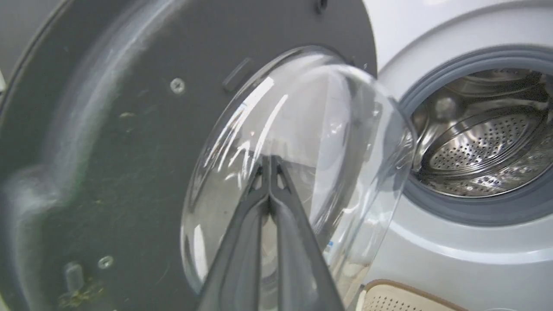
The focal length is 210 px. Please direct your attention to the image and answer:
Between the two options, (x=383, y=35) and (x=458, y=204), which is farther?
(x=458, y=204)

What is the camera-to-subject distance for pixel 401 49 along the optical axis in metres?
0.358

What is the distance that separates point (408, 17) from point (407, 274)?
568 millimetres

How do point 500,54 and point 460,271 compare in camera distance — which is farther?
point 460,271

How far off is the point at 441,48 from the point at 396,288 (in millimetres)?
508

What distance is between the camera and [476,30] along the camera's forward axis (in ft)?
1.025

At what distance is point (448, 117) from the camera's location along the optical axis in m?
0.660

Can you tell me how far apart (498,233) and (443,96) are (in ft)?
1.431

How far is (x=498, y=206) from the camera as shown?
39.4 cm

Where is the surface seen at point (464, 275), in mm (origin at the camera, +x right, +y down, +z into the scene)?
(427, 279, 442)

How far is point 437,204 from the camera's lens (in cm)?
43.7

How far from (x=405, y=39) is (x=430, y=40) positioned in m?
0.042

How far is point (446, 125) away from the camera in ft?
2.192

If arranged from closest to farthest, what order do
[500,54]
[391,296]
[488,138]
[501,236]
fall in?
[500,54]
[501,236]
[391,296]
[488,138]

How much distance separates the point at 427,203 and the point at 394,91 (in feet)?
0.836

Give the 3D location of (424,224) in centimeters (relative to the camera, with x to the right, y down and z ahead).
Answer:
(34.2, 16.8, 46.4)

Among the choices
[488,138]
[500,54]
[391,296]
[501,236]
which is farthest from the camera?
[488,138]

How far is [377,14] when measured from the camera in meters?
0.354

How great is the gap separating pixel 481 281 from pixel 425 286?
0.377ft

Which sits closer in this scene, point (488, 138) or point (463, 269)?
point (463, 269)

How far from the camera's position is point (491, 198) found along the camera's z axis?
1.335 ft

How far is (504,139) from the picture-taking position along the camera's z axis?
1.882 feet

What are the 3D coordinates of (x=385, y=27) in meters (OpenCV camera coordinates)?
(0.195, -0.214, 0.356)
